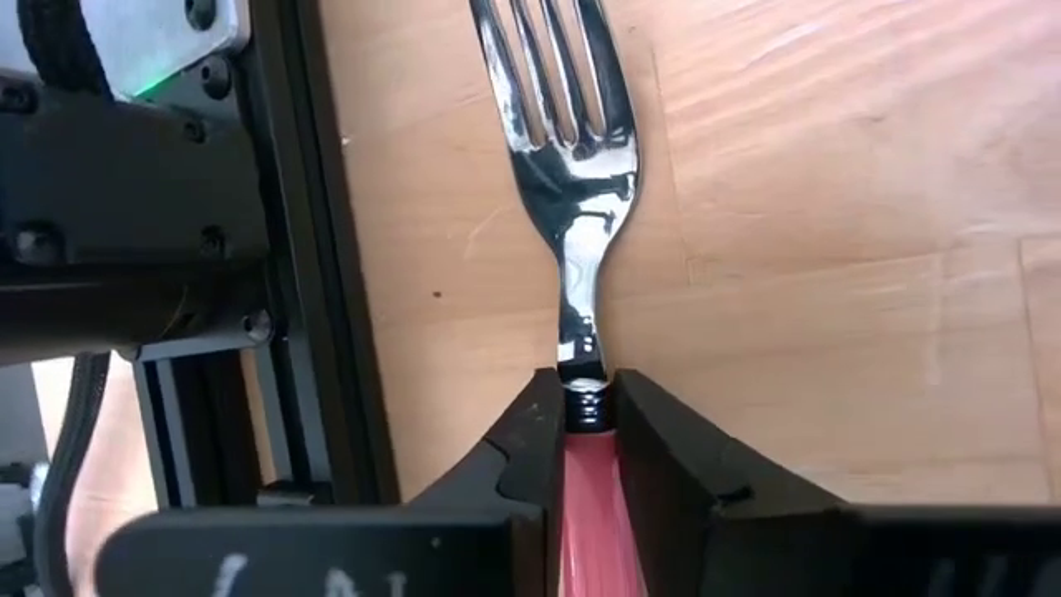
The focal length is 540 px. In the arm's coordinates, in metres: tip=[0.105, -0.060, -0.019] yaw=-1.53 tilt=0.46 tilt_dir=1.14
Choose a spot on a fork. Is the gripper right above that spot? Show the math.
Fork: at (571, 249)
Where the gripper would land: (587, 394)
Error right in the image ≈ -0.002 m
Error up in the image ≈ 0.030 m
Image right, in the arm's axes = (cos(yaw), sin(yaw)) = (cos(-1.53), sin(-1.53)) = (0.041, -0.999)
Image up, in the arm's axes = (-sin(yaw), cos(yaw)) = (0.999, 0.041)
Move = error right · image right + error up · image up = -0.002 · (0.041, -0.999) + 0.030 · (0.999, 0.041) = (0.030, 0.003) m
Goal = tip + move = (0.105, -0.060) + (0.030, 0.003) = (0.135, -0.057) m
Distance to move = √(0.030² + 0.003²) = 0.030 m
Lined up (within 0.02 m)? 0.030 ≥ 0.02, so no
